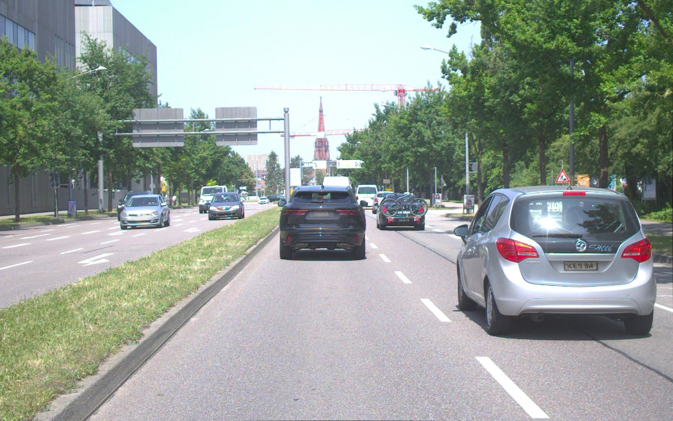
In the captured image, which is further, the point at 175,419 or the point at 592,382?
the point at 592,382

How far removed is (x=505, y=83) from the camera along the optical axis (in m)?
46.5

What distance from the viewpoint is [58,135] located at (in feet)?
228

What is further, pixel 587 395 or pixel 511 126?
pixel 511 126

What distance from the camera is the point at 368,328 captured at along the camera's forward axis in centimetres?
1341

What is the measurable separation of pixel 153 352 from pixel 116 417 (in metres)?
2.38

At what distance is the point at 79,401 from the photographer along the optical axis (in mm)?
7726

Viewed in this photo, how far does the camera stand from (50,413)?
7.21 meters

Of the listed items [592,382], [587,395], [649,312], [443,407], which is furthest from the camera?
[649,312]

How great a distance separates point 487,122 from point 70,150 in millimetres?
28942

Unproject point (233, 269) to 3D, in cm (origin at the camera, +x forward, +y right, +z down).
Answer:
(2058, -172, 108)

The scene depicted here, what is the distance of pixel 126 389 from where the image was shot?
9003 mm

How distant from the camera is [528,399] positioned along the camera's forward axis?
8.92m

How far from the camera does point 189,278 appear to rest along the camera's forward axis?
17792 millimetres

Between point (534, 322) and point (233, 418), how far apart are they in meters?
4.47

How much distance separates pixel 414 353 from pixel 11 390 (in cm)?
456

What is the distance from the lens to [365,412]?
27.4 ft

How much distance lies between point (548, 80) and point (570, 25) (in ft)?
13.1

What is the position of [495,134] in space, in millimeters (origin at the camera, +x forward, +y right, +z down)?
(58120, 7799, -3425)

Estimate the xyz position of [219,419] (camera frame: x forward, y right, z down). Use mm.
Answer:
(8055, -768, 1416)

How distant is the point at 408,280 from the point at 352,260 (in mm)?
5706

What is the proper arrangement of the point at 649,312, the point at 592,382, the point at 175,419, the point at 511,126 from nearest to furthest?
the point at 175,419, the point at 592,382, the point at 649,312, the point at 511,126
